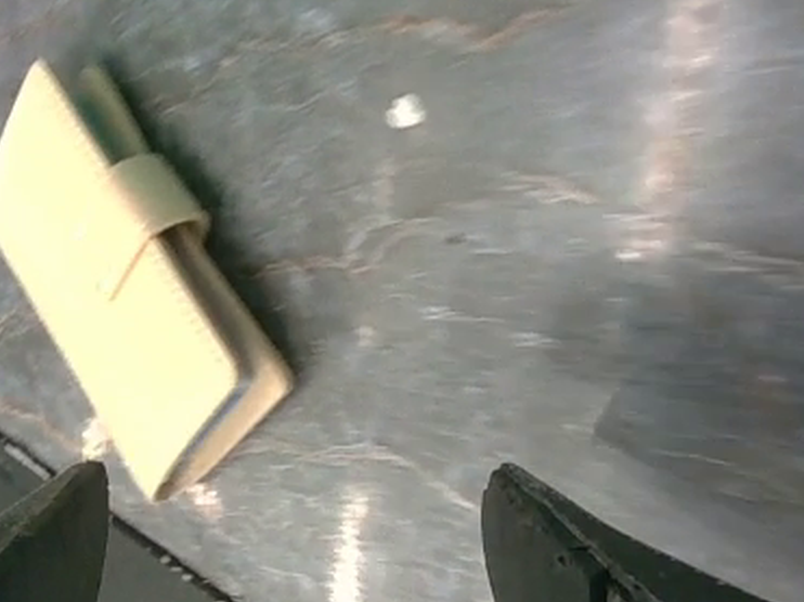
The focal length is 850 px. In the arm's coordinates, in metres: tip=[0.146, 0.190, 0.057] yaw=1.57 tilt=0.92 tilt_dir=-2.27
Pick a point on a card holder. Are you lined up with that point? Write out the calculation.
Card holder: pixel (98, 228)
Going straight down, the gripper lands at: (449, 409)
Gap right in the picture ≈ -0.090 m
Gap up in the picture ≈ 0.031 m
Picture right, in the arm's axes = (cos(yaw), sin(yaw)) = (cos(1.57), sin(1.57)) = (0.001, 1.000)
Picture up, in the arm's axes = (-sin(yaw), cos(yaw)) = (-1.000, 0.001)
Move = gap right · picture right + gap up · picture up = -0.090 · (0.001, 1.000) + 0.031 · (-1.000, 0.001) = (-0.031, -0.090) m
Goal = tip + move = (0.146, 0.190) + (-0.031, -0.090) = (0.115, 0.100) m
Length of the move = √((-0.031)² + (-0.090)²) = 0.095 m
Lined up (within 0.02 m)? 0.095 ≥ 0.02, so no
